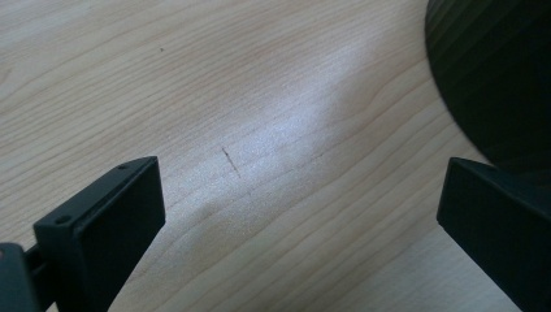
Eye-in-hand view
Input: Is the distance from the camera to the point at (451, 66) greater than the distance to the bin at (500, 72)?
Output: yep
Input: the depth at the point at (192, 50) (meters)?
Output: about 0.156 m
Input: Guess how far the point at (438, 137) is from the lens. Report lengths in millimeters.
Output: about 150 mm
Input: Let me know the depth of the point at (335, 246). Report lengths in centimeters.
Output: about 13.4 cm
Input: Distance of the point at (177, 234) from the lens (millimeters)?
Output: about 132 mm
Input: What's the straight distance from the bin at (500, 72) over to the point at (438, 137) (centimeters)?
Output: about 4.2 cm
